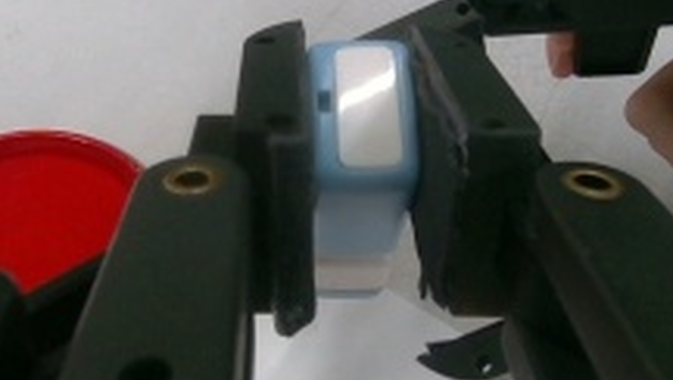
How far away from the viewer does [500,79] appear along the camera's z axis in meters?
0.10

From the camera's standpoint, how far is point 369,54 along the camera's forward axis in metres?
0.11

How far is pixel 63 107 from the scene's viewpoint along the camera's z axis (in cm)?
22.1

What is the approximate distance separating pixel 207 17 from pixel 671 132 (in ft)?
0.55

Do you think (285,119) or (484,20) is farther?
(484,20)

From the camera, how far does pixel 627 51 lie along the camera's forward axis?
158mm

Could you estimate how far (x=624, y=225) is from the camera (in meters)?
0.07

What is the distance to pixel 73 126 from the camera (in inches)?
8.55

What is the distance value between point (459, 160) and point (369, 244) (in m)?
0.03

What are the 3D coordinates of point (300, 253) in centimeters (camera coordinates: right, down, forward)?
(-0.5, 0.9, 9.4)

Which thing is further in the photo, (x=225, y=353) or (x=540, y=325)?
(x=540, y=325)

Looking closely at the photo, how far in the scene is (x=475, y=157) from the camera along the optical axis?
8.5 centimetres

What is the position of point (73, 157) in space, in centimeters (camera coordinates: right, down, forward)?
(-7.7, -1.0, 19.4)

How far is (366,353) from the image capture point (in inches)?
7.71

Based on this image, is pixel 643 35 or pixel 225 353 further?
pixel 643 35

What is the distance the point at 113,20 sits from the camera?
0.814 feet

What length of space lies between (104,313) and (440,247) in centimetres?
4.9

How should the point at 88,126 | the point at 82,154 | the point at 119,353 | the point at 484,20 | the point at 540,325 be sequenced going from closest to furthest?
1. the point at 119,353
2. the point at 540,325
3. the point at 484,20
4. the point at 82,154
5. the point at 88,126

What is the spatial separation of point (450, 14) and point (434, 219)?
0.07m

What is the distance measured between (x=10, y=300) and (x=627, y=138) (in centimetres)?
25.4

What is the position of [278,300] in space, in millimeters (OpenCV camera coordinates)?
(-8, 16, 97)

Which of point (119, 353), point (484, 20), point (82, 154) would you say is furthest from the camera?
point (82, 154)

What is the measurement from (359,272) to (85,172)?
106mm
